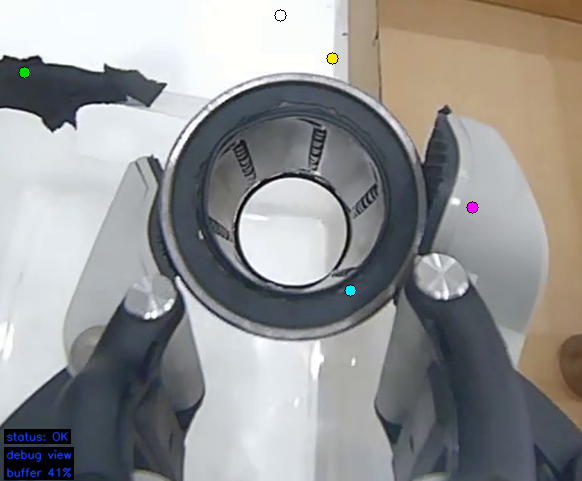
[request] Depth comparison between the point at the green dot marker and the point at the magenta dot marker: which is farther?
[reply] the point at the green dot marker
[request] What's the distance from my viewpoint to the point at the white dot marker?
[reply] 35.7 cm
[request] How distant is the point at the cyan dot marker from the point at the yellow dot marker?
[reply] 28.0 cm
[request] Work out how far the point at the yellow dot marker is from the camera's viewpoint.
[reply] 35.5 cm
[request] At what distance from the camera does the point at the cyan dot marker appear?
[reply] 10.8 cm
